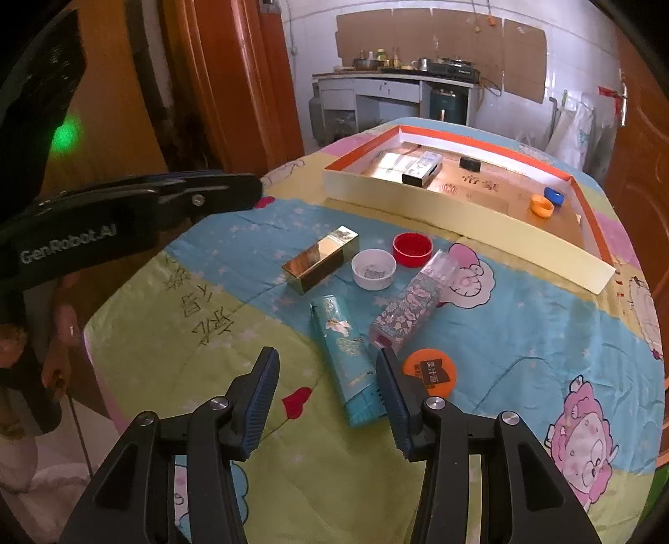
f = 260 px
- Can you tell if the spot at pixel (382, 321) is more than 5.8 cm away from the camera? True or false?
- True
